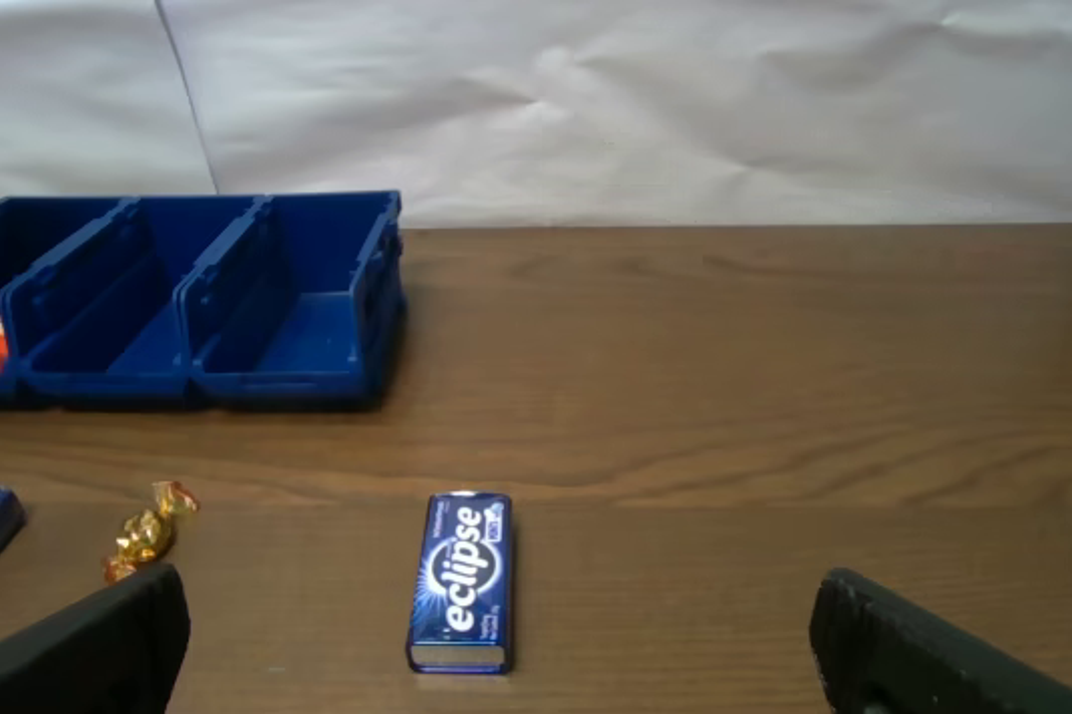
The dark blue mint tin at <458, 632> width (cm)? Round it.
4 centimetres
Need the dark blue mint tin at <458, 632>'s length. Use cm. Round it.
8 centimetres
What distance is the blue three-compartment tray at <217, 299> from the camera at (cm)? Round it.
39 centimetres
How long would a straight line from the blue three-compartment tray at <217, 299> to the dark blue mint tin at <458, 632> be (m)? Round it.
0.25 metres
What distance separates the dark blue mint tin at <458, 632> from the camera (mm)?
249 millimetres
